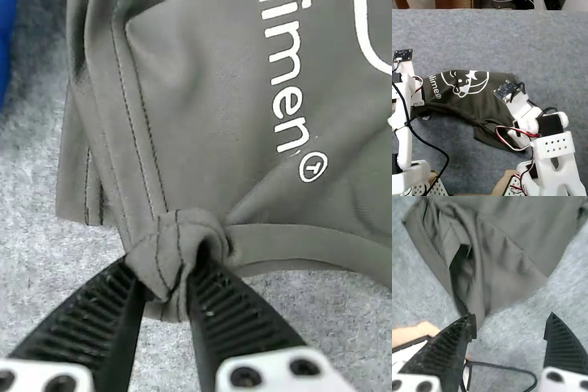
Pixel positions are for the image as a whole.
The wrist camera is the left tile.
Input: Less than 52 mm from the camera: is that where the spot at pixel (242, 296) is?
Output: No
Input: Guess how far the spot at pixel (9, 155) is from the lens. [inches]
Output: 6.6 in
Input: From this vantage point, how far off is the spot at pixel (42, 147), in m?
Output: 0.167 m
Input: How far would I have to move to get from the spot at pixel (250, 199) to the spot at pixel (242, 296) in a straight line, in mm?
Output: 69 mm
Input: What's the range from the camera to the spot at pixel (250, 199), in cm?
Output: 16.3 cm
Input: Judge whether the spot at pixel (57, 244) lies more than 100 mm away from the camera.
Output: Yes
